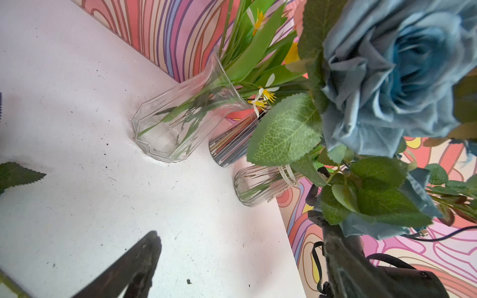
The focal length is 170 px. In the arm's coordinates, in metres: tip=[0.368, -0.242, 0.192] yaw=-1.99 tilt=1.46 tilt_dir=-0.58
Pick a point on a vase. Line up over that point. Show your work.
Vase: pixel (174, 120)
Spot straight below the gripper: (83, 293)
Gap right in the picture ≈ -0.031 m (as if seen from straight overhead; perspective puts the point's pixel right of the landing spot)
Gap up in the picture ≈ 0.179 m
Picture right, in the arm's axes = (cos(yaw), sin(yaw)) = (cos(-1.99), sin(-1.99)) = (-0.407, -0.913)
Picture up, in the arm's axes = (-sin(yaw), cos(yaw)) = (0.913, -0.407)
Move = gap right × picture right + gap up × picture up = -0.031 × (-0.407, -0.913) + 0.179 × (0.913, -0.407) = (0.176, -0.045) m
Goal = tip + move = (0.368, -0.242) + (0.176, -0.045) = (0.544, -0.287) m
Distance to move = √(0.176² + (-0.045)²) = 0.182 m
Lined up before moving (within 0.02 m)? 0.182 ≥ 0.02, so no
